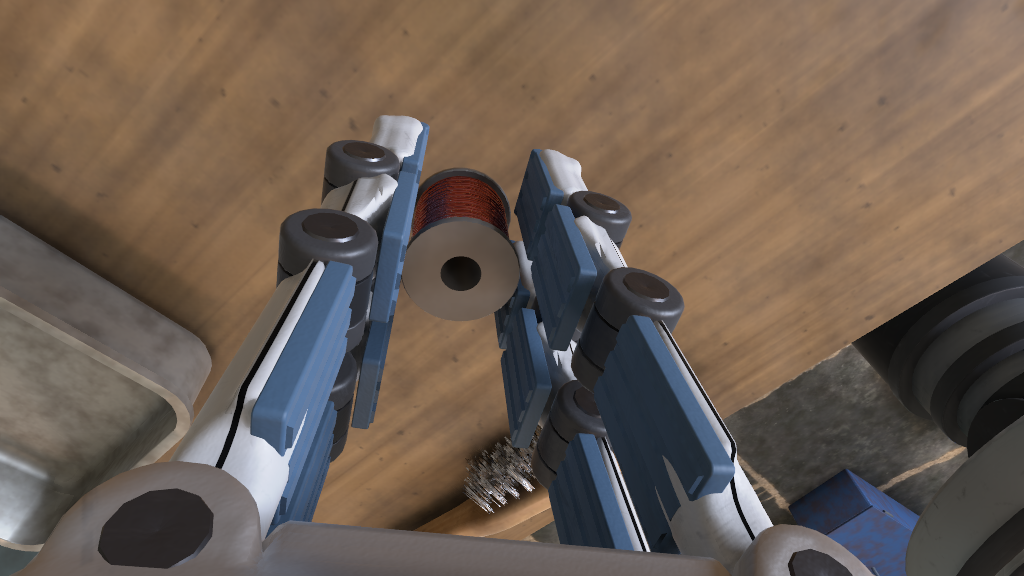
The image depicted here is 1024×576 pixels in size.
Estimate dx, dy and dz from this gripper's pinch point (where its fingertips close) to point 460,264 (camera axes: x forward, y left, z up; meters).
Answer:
(0.008, 0.001, -0.003)

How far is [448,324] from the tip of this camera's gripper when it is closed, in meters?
0.13

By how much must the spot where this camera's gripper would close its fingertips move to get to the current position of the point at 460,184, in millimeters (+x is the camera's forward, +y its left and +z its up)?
(9, 1, 18)

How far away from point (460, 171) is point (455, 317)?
0.135ft

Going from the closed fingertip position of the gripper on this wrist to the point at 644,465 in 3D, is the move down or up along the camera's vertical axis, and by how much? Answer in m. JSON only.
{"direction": "down", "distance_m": 0.035}

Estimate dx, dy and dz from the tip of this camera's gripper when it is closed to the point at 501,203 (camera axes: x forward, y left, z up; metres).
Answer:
(0.017, -0.009, 0.014)

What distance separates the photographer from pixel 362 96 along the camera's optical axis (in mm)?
212

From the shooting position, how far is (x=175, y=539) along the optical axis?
46 millimetres

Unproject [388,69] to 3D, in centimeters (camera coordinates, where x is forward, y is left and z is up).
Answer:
(20.8, 4.4, 7.7)

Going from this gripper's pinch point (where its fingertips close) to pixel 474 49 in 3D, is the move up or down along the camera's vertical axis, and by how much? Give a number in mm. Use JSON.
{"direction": "up", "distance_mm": 74}

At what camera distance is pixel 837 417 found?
149.2cm

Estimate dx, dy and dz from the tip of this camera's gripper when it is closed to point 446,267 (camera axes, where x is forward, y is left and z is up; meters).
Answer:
(0.004, 0.005, -0.004)

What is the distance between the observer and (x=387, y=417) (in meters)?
0.30

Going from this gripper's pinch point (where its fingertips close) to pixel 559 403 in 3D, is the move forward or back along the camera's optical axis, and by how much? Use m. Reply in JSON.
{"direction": "back", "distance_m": 0.032}

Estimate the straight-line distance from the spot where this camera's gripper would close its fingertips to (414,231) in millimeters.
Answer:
13

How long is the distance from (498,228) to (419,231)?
2.0cm

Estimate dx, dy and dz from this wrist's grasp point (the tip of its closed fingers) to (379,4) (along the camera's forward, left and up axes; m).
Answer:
(0.048, 0.032, 0.085)

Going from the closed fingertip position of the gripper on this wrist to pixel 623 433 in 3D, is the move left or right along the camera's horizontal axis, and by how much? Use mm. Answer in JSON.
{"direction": "right", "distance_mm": 30}

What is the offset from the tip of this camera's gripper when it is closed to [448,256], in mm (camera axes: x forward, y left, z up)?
(-8, 3, -2)
